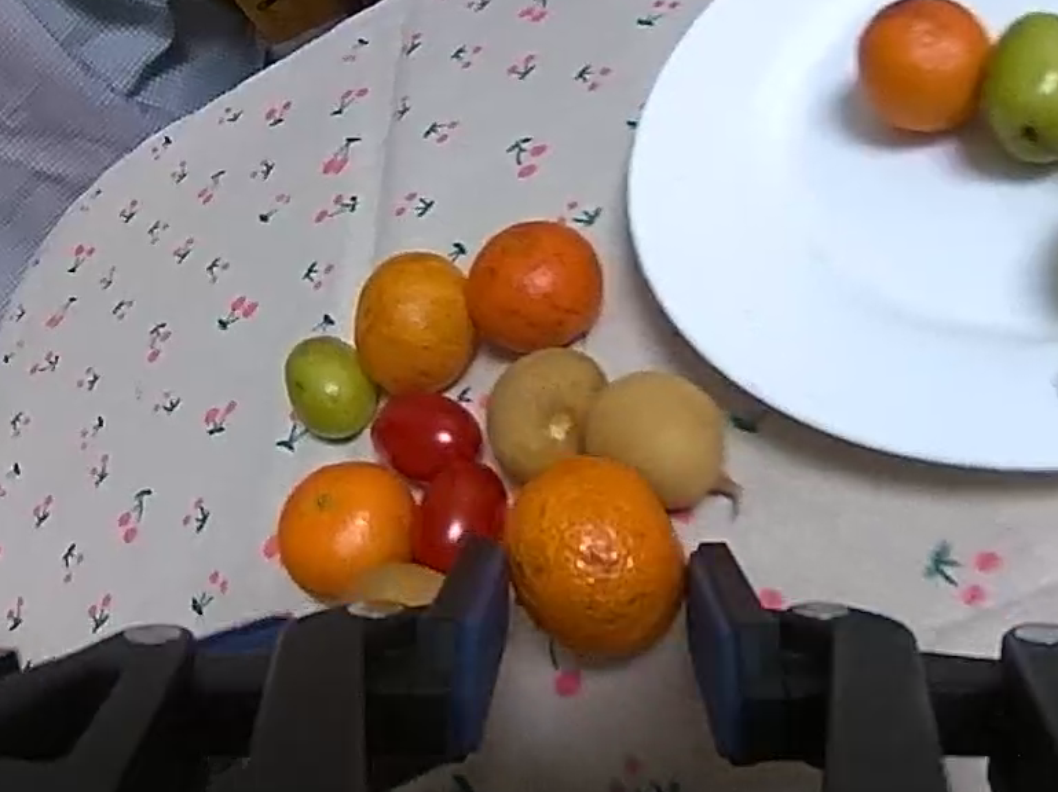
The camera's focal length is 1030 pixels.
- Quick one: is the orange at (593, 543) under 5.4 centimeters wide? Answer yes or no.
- yes
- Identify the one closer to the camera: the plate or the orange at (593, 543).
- The orange is the nearer one.
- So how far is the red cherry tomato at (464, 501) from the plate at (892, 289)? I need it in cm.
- About 10.0 centimeters, straight-line.
